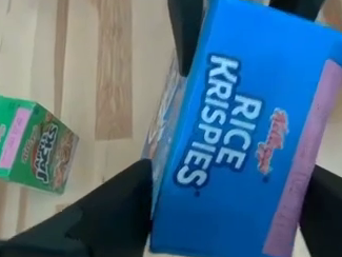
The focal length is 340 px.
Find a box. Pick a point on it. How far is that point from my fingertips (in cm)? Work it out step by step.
Where the fingertips would meet: at (224, 175), depth ~ 10.9 cm
Box: at (246, 131), depth ~ 8.7 cm
Ahead = object depth - fingertip depth = 8.7 - 10.9 = -2.2 cm
Right of the fingertips ~ 0.4 cm
Down from the fingertips ~ -1.5 cm
Distance = sqrt(ahead**2 + right**2 + down**2) = sqrt((-2.2)**2 + 0.4**2 + (-1.5)**2) = 2.7 cm
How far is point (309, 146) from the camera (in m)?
0.09
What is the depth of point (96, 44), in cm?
46.3
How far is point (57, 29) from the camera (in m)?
0.47
